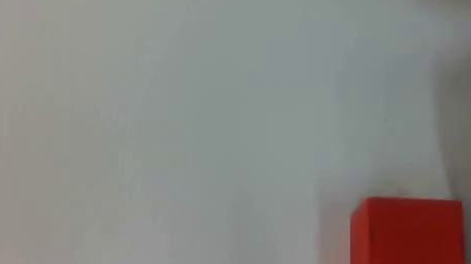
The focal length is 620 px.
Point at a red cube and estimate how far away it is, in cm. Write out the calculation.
Location: (406, 240)
Opposite edges: (350, 248), (464, 248)
Span in the image = 464 − 350 = 114 px
Real span ≈ 6.2 cm
Depth = focal length × real span / span in the image = 620 × 6.2 / 114 = 33.7 cm
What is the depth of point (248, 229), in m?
0.356
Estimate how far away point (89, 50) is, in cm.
38.5
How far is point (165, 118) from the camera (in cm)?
37.4
